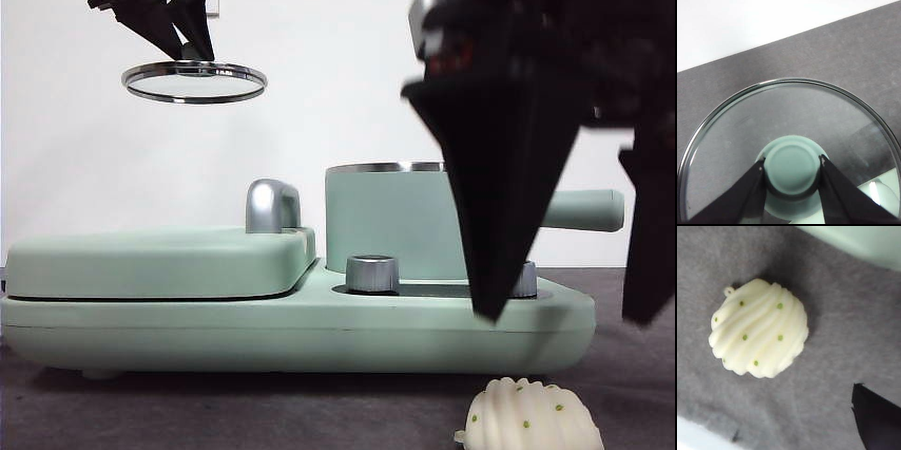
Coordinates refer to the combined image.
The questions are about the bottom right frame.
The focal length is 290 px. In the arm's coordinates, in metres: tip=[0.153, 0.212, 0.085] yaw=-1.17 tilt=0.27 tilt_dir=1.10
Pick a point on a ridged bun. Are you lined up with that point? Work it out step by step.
Ridged bun: at (760, 327)
Spot straight below the gripper: (767, 367)
Error right in the picture ≈ -0.005 m
Error up in the picture ≈ 0.023 m
Picture right, in the arm's axes = (cos(yaw), sin(yaw)) = (cos(-1.17), sin(-1.17)) = (0.390, -0.921)
Picture up, in the arm's axes = (-sin(yaw), cos(yaw)) = (0.921, 0.390)
Move = error right * picture right + error up * picture up = -0.005 * (0.390, -0.921) + 0.023 * (0.921, 0.390) = (0.019, 0.014) m
Goal = tip + move = (0.153, 0.212) + (0.019, 0.014) = (0.172, 0.226) m
Length of the move = sqrt(0.019^2 + 0.014^2) = 0.024 m
Lined up (within 0.02 m)? 0.024 >= 0.02, so no
